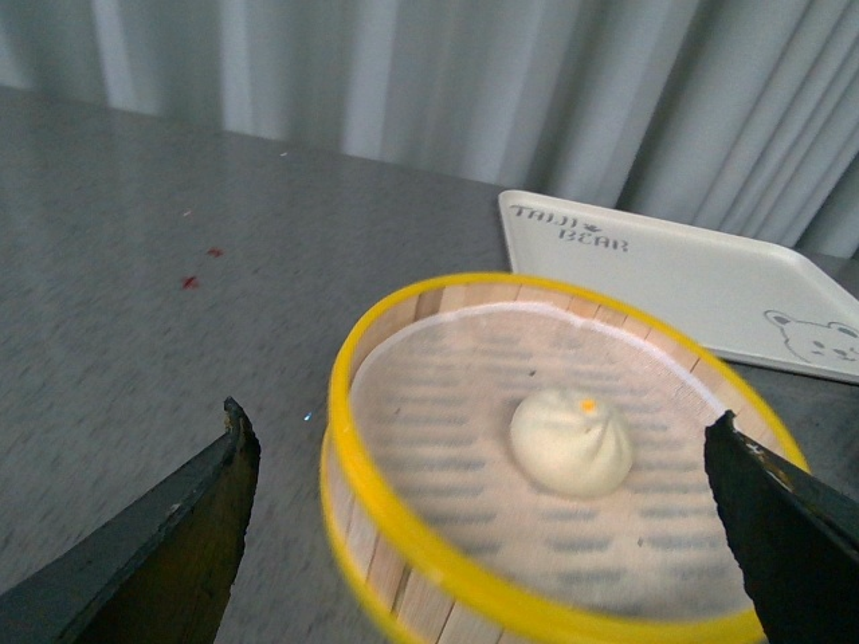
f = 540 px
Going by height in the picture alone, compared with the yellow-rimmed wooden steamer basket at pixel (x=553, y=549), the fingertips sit higher.
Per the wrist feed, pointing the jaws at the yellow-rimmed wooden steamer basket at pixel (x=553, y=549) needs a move down.
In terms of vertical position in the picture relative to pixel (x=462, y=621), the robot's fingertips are further up.
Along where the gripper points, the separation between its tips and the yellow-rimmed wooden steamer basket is 2.6 in.
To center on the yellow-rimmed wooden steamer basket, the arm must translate right.
